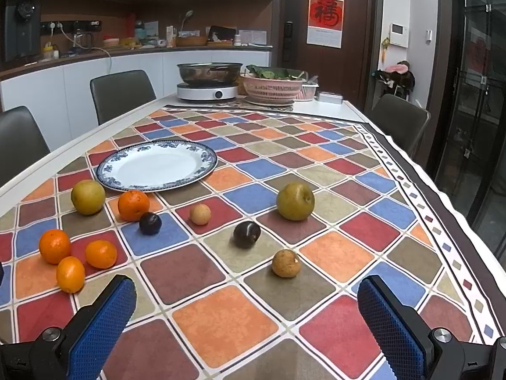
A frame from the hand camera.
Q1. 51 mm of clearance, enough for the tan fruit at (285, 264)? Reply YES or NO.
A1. YES

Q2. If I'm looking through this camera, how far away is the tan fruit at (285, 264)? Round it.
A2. about 0.25 m

